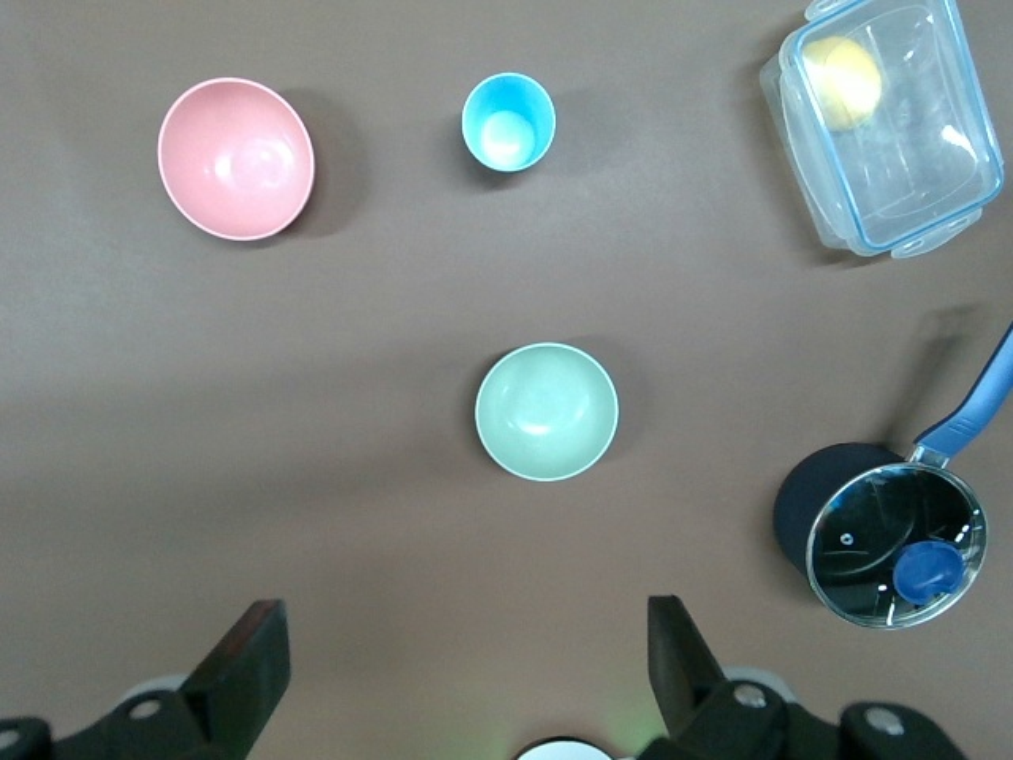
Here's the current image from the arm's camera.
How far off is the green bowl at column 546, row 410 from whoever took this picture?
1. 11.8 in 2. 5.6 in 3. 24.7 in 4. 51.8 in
3. 24.7 in
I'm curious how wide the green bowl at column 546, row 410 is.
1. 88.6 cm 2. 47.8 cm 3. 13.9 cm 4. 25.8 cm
3. 13.9 cm
